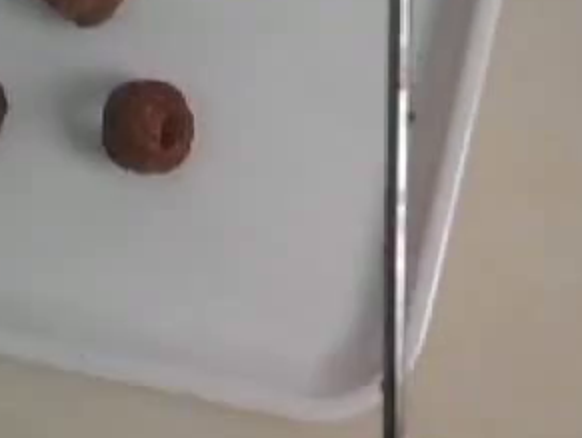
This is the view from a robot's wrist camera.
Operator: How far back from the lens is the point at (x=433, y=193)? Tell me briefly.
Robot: Its depth is about 0.27 m.
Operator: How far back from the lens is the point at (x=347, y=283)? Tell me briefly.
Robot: Its depth is about 0.28 m.
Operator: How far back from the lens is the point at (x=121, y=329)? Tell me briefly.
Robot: Its depth is about 0.29 m.
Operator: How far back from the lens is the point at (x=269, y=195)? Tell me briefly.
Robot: Its depth is about 0.29 m.
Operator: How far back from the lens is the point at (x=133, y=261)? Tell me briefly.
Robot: Its depth is about 0.29 m.
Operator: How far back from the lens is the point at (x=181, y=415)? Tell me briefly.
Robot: Its depth is about 0.29 m.
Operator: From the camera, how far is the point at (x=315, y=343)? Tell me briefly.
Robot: 0.28 m or so.
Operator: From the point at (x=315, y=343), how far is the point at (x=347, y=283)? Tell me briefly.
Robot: About 0.02 m, straight-line.
